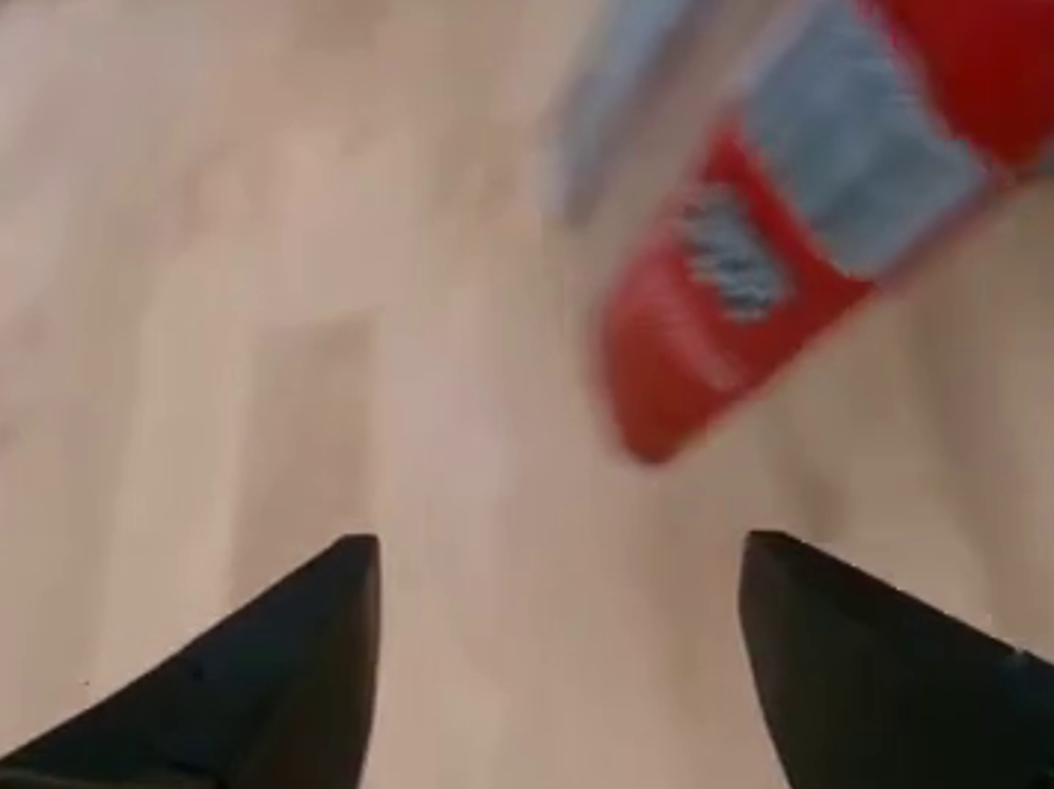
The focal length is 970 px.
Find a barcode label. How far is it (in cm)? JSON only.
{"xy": [901, 185], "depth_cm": 13.1}
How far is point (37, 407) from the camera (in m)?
0.374
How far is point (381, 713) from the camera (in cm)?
29.2
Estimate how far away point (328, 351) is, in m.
0.364
